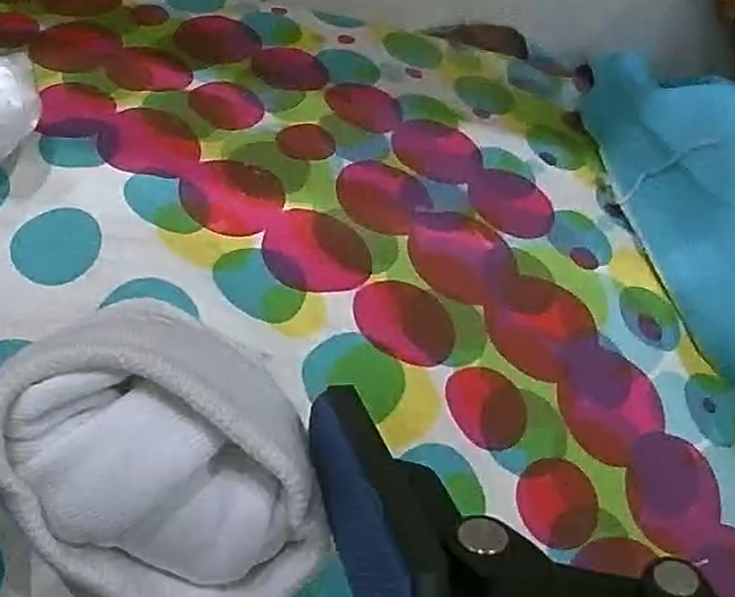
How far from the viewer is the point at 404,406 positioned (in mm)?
164

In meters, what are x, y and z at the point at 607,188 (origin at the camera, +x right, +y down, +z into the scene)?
(0.088, -0.036, 0.242)

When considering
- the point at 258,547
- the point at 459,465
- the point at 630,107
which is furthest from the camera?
the point at 630,107

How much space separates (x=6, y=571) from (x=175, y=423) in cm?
5.4

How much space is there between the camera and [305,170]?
205 millimetres

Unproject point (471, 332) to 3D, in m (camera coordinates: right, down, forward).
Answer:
(0.028, 0.009, 0.184)

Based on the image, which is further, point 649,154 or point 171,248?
point 649,154

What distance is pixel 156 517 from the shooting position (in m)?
0.099

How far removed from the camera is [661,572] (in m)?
0.082

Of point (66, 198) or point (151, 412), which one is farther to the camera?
point (66, 198)

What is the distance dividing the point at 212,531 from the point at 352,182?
0.127 metres

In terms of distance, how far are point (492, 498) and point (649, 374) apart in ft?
0.221

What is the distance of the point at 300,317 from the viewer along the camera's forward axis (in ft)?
0.564

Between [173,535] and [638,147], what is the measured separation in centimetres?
20.2

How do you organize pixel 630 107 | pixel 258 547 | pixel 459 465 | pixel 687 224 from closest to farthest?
pixel 258 547 < pixel 459 465 < pixel 687 224 < pixel 630 107

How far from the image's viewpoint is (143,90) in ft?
0.692

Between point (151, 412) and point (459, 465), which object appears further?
point (459, 465)

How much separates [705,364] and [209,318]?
0.494 ft

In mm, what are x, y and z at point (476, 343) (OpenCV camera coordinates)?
(29, 12, 182)

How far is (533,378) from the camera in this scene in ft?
0.590

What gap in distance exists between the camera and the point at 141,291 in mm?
163

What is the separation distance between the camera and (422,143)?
0.229 metres

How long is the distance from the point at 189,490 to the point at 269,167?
122 millimetres
